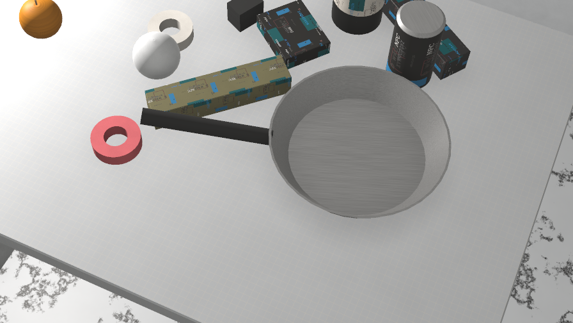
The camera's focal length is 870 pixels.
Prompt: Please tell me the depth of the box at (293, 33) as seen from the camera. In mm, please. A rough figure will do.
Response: Around 1259 mm

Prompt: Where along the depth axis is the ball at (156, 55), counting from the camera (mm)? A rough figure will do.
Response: Around 1187 mm

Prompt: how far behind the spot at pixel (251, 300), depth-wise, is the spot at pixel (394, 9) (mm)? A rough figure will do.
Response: Around 221 mm

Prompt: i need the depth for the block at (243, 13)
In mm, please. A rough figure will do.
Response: Around 1262 mm

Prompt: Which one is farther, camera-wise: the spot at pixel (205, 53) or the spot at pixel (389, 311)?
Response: The spot at pixel (205, 53)

